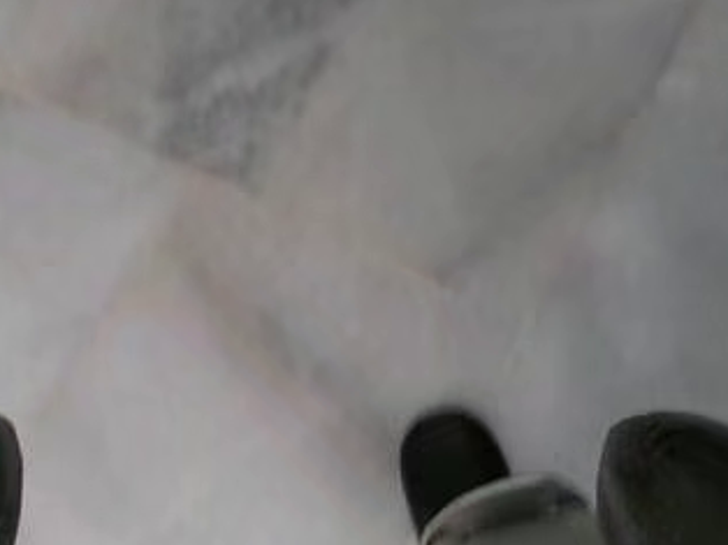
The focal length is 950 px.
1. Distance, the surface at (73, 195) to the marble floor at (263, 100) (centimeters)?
15.1cm
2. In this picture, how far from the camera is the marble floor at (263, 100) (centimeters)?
67.1cm
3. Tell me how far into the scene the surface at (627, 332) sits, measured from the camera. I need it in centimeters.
65.1cm
